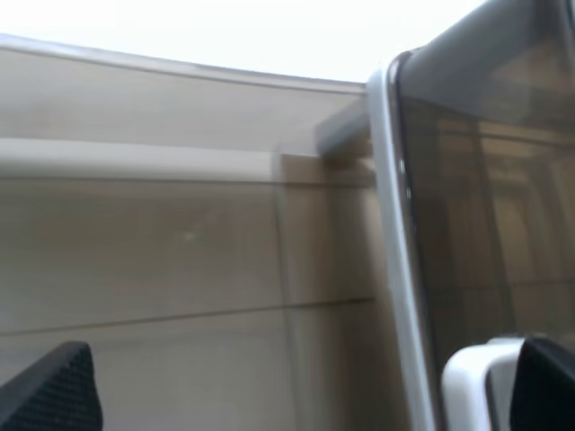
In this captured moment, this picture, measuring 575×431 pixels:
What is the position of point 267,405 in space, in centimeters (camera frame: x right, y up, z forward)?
(-1.1, -9.6, 28.1)

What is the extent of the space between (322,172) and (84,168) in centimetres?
12.8

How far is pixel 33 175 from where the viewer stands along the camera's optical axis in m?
0.245

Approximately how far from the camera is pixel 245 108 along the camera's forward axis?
0.264 m

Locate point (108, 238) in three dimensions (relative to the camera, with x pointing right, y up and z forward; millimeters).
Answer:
(-85, -10, 257)

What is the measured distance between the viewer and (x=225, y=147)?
0.286m

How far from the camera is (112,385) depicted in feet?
0.818

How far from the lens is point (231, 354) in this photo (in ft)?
0.909

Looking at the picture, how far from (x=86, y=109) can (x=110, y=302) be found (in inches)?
3.45

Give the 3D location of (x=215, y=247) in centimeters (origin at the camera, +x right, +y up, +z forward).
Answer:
(-3.8, -1.6, 28.1)

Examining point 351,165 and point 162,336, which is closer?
point 162,336

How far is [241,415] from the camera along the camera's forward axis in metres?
0.274

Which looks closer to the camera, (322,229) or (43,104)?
(43,104)

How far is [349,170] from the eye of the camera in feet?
1.063

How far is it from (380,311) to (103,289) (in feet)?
0.509

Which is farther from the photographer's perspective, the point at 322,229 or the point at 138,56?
the point at 322,229

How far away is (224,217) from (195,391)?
87mm

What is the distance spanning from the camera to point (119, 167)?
10.34 inches

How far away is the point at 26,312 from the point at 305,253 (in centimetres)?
14.1

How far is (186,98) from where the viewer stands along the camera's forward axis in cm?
24.6

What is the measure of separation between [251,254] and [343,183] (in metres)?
0.072
